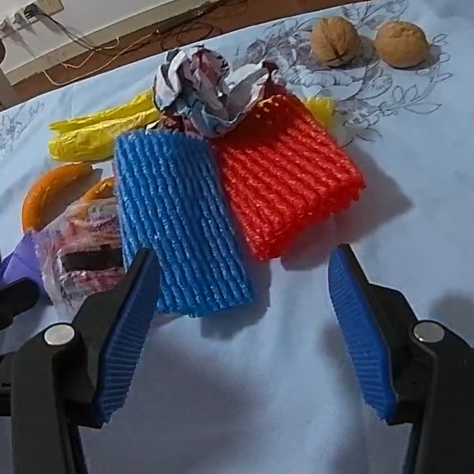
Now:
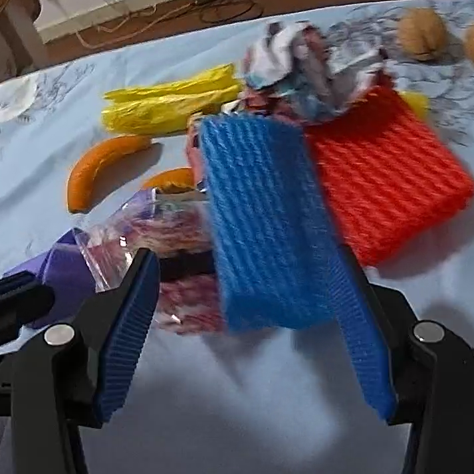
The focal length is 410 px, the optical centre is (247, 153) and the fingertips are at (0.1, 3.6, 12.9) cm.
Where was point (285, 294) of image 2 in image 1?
[184, 284]
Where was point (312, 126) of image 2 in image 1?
[215, 138]
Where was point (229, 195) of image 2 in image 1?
[134, 200]
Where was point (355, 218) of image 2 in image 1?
[249, 216]
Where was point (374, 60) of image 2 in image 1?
[263, 73]
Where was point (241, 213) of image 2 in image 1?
[144, 216]
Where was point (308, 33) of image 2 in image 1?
[201, 55]
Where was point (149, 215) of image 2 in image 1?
[79, 216]
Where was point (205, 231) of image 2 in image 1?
[121, 230]
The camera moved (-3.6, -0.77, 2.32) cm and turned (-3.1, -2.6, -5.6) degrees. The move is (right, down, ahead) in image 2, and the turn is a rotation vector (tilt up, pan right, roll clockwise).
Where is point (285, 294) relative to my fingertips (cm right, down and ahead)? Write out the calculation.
Same point in image 1: (184, 284)
Lens distortion: small
With the camera's turn undone = (184, 284) rotated by (3.1, 2.6, 5.6) degrees = (193, 254)
Parallax in x = 193 - 285 = -92 px
Pixels from centre = 193 - 247 = -54 px
Depth = (focal length * move right - pixels from centre * move ahead) / parallax = (410 * (-3.6) - (-54) * 2.32) / (-92) = (-1476 - (-125.28)) / (-92) = -1350.72 / (-92) = 14.7 cm
Right of the camera: about 1.4 cm
Down from the camera: about 5.3 cm
From the fingertips = (right, down, depth) - fingertips = (1.4, 5.3, 14.7) - (0.1, 3.6, 12.9) = (1.3, 1.7, 1.8) cm
Between the fingers? no
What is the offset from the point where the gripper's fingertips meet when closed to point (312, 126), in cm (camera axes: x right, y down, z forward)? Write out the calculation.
Same point in image 1: (215, 138)
Lens distortion: small
With the camera's turn undone = (215, 138) rotated by (3.1, 2.6, 5.6) degrees = (236, 114)
Parallax in x = 236 - 312 = -76 px
Pixels from centre = 236 - 247 = -11 px
Depth = (focal length * move right - pixels from centre * move ahead) / parallax = (410 * (-3.6) - (-11) * 2.32) / (-76) = (-1476 - (-25.52)) / (-76) = -1450.48 / (-76) = 19.1 cm
Right of the camera = (x - centre x) * depth / focal length = (312 - 247) * 19.1 / 410 = 3.0 cm
Down from the camera = (y - centre y) * depth / focal length = (126 - 153) * 19.1 / 410 = -1.3 cm
From the fingertips = (right, down, depth) - fingertips = (3.0, -1.3, 19.1) - (0.1, 3.6, 12.9) = (2.9, -4.9, 6.2) cm
Between the fingers? no
